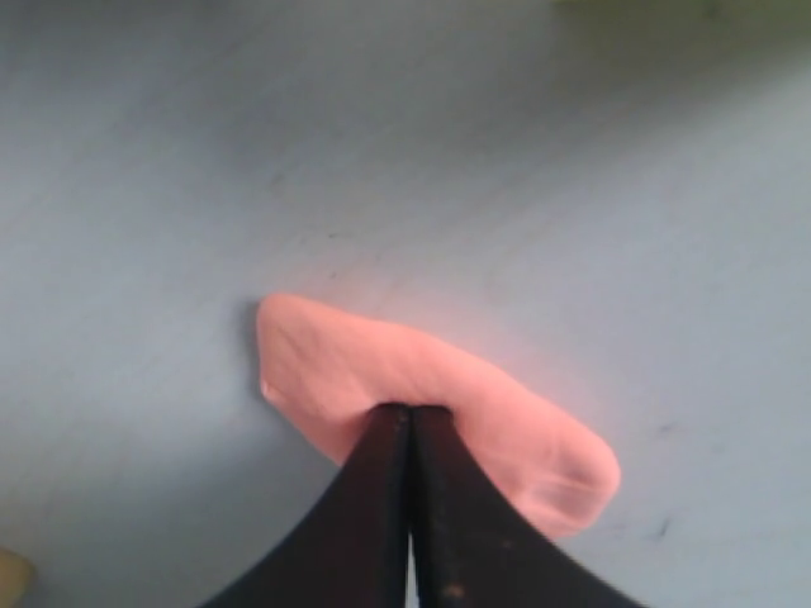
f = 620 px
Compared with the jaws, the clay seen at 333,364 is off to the left.
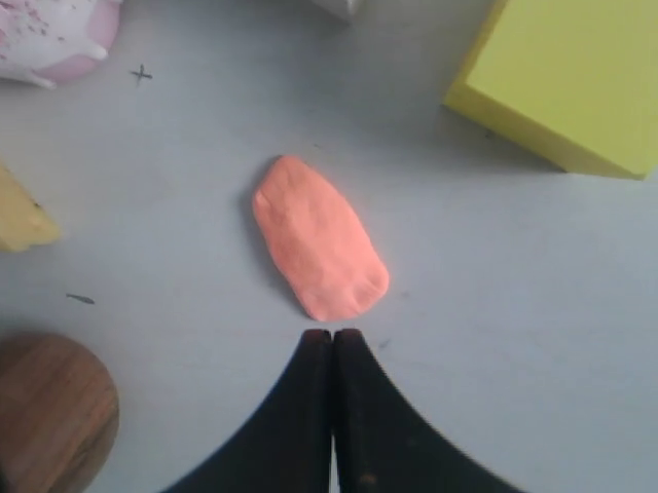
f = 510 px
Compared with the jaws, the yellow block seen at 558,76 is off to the right.
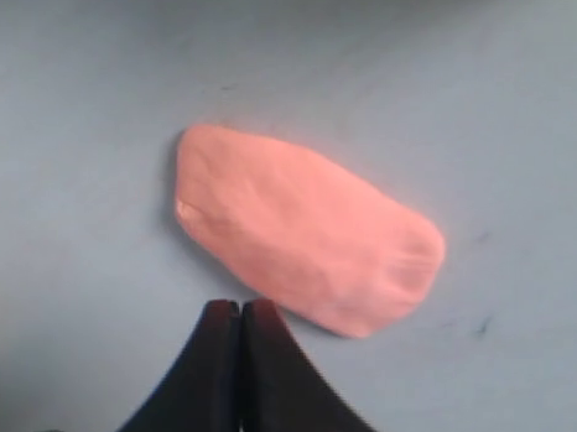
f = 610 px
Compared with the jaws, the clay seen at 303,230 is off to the right.
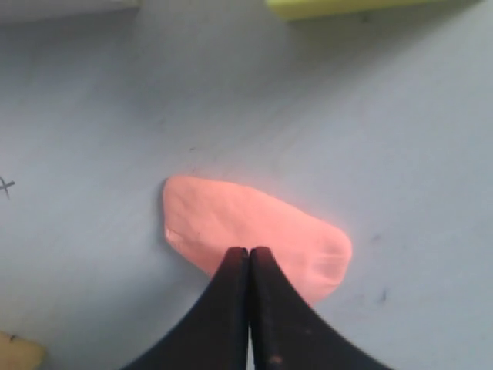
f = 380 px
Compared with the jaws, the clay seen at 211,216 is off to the left.
